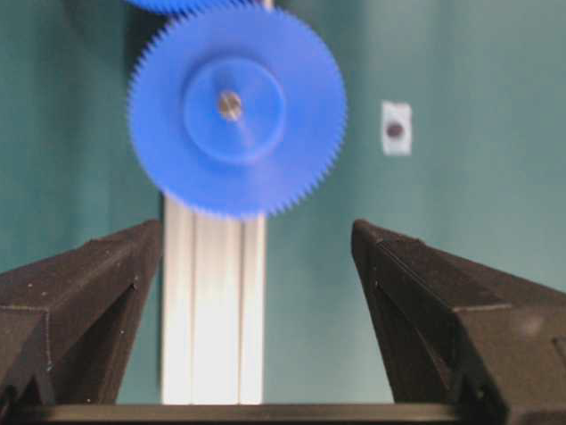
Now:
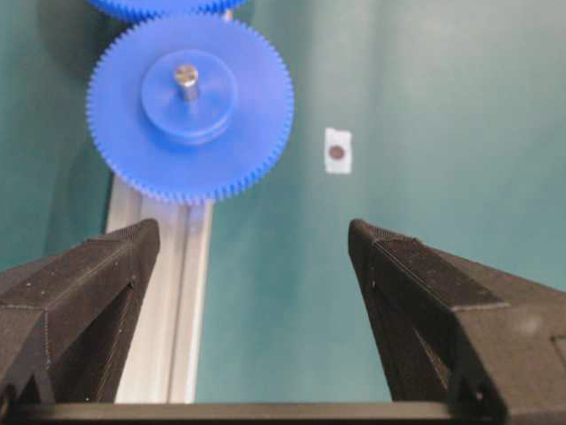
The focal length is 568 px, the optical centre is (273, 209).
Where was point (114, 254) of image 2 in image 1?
on the gripper
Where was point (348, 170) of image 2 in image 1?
[407, 150]
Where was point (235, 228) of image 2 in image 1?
[291, 219]
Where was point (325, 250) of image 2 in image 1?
hidden
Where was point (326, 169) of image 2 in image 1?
[384, 148]
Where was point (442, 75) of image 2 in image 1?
[518, 24]
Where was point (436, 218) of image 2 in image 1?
[500, 197]
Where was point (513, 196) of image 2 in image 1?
out of view
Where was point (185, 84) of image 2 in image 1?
[228, 112]
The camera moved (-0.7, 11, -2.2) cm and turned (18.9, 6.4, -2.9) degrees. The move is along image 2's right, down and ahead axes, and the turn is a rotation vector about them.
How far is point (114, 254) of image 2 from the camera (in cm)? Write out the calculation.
In image 1: it moves with the camera, so can't triangulate
Depth ≈ 12.7 cm
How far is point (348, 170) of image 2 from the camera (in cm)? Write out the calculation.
In image 1: (407, 150)
Lens distortion: small
Without the rotation = (407, 150) rotated by (-18.9, -6.4, 2.9) degrees = (341, 345)
Parallax in y = 345 - 170 = 175 px
Pixels from centre = 345 - 209 = 136 px
Depth = (focal length * move down - pixels from centre * move ahead) / parallax = (568 * 11 - 136 * (-2.2)) / 175 = (6248 - (-299.2)) / 175 = 6547.2 / 175 = 37.4 cm
